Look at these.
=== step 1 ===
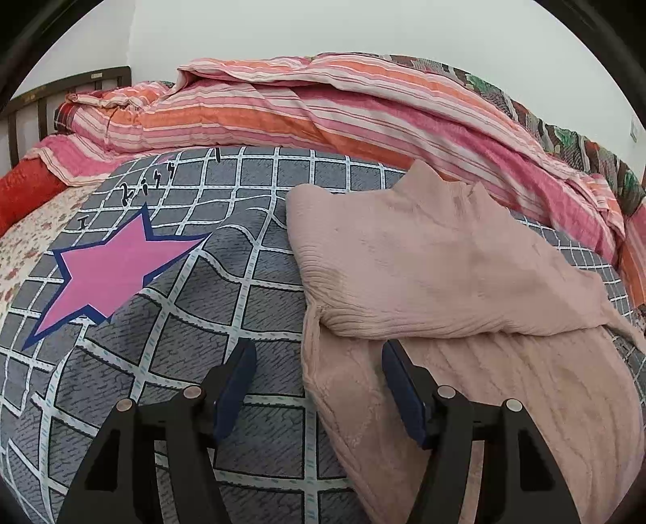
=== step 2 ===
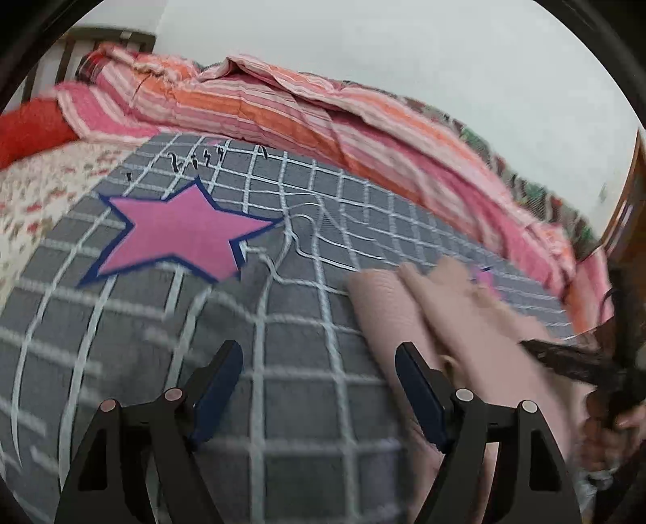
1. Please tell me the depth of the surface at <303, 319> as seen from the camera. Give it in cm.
14.8cm.
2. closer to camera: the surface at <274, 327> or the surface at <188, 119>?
The surface at <274, 327>.
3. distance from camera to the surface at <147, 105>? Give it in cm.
32.2cm.
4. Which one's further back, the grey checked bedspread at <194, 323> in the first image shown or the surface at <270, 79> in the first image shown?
The surface at <270, 79> in the first image shown.
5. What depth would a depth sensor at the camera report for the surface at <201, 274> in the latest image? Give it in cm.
14.5cm.
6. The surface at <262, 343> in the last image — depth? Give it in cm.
12.2cm.
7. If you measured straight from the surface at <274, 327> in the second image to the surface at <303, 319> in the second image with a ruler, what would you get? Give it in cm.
2.1cm.
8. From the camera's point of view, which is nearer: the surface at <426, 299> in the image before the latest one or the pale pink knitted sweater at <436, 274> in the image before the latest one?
The surface at <426, 299> in the image before the latest one.
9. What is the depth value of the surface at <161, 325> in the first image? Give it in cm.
10.8cm.
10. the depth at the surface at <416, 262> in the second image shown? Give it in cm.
31.4cm.
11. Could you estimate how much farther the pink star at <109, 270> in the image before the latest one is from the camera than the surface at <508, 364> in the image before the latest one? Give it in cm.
2.9cm.
